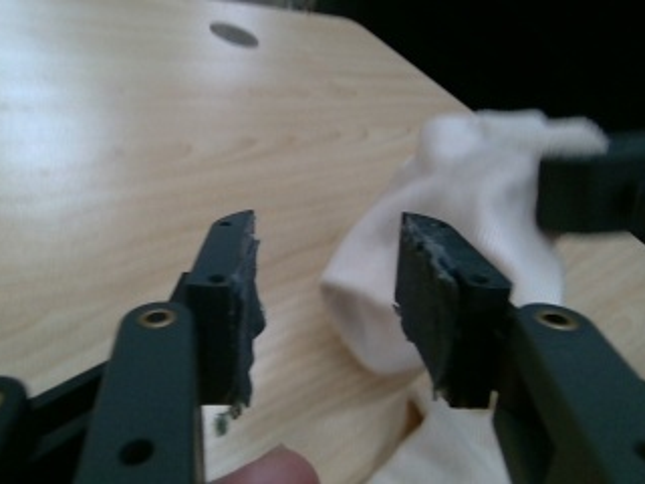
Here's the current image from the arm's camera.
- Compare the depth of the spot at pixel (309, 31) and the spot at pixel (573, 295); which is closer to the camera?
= spot at pixel (573, 295)
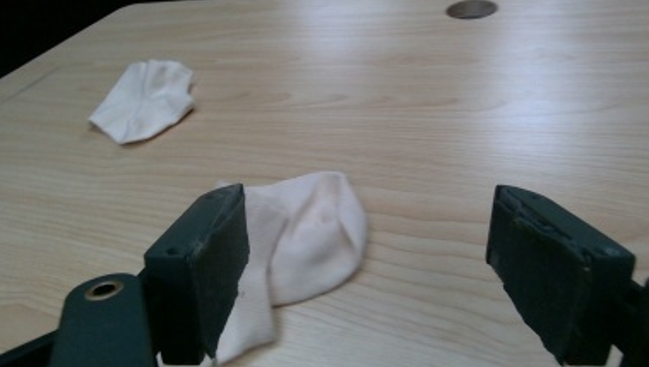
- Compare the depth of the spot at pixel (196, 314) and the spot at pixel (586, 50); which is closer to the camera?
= spot at pixel (196, 314)
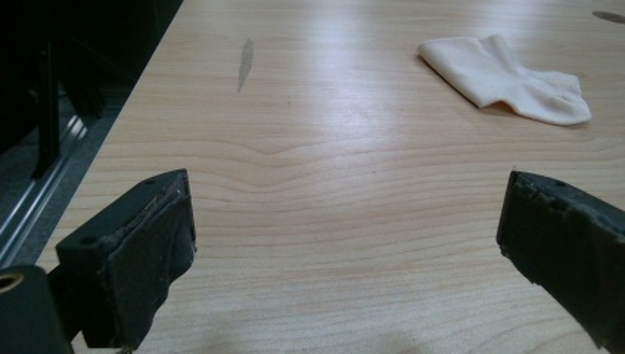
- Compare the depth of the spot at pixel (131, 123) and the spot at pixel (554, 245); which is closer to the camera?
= spot at pixel (554, 245)
